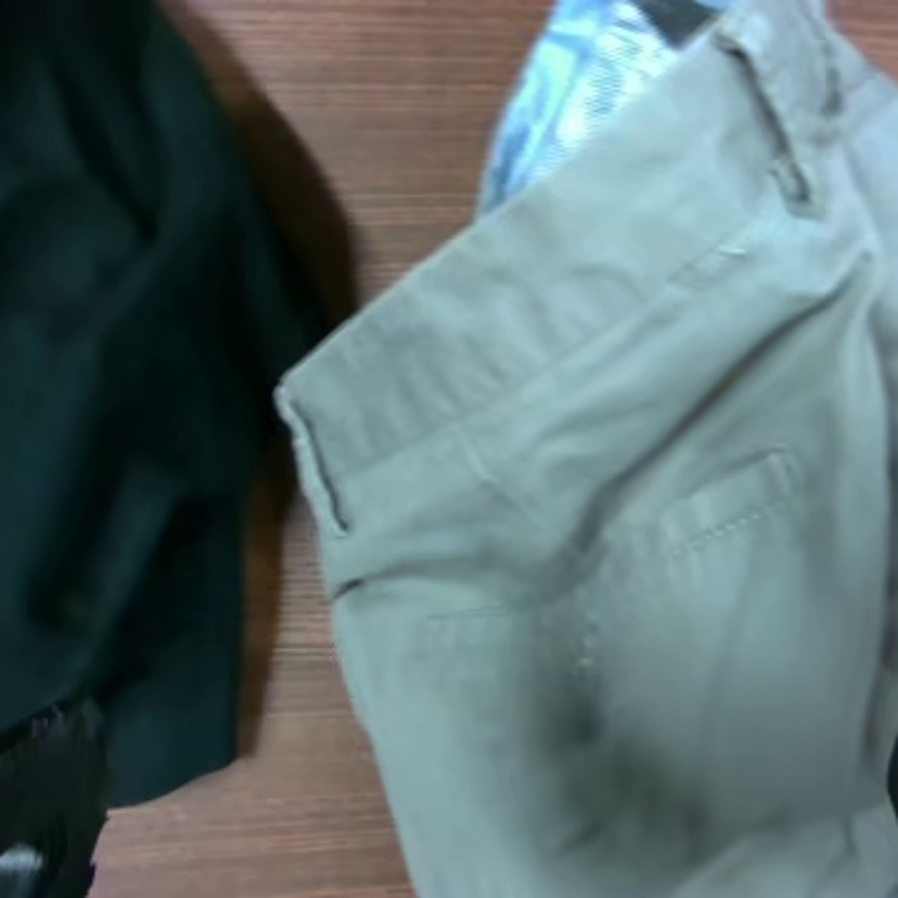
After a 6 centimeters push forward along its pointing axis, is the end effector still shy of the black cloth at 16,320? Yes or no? Yes
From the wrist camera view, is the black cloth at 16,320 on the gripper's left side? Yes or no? Yes
